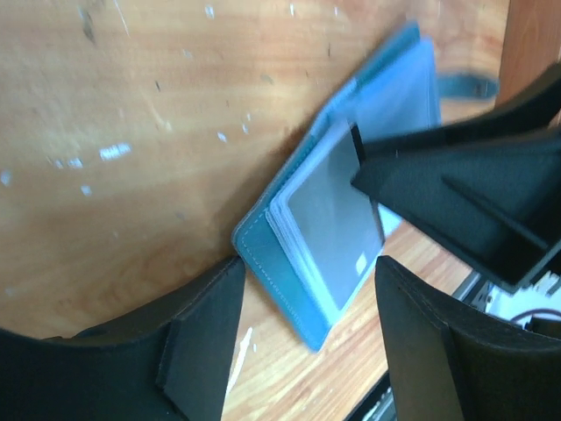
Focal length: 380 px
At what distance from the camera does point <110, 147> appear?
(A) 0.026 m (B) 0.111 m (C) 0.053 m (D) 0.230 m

(B)

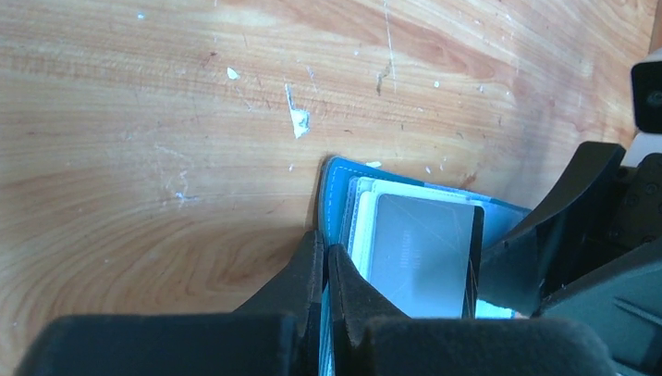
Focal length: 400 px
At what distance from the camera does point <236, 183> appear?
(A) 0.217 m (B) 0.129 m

(B)

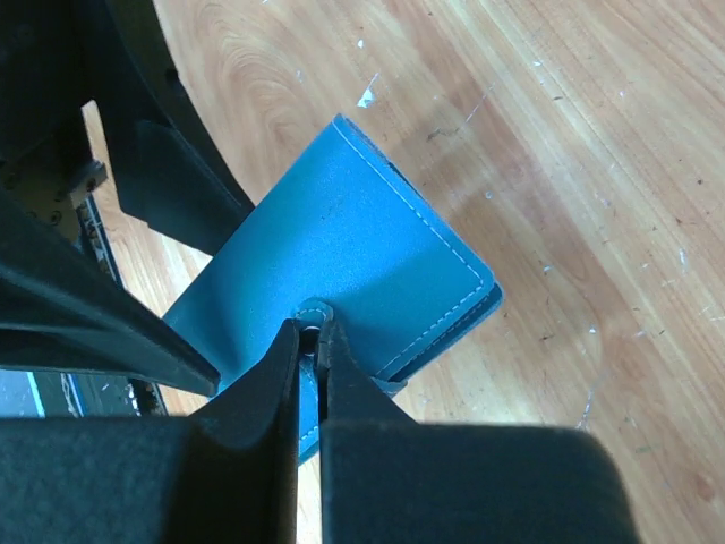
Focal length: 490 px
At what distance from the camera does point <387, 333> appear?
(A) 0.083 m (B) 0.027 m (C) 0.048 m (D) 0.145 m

(D)

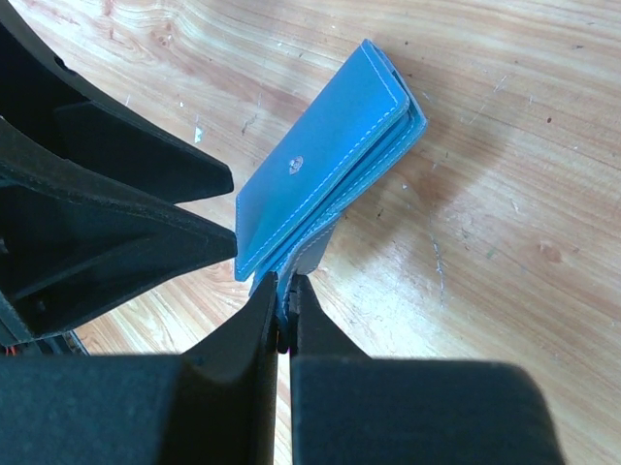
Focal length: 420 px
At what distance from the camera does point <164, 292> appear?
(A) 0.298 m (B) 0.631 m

(A)

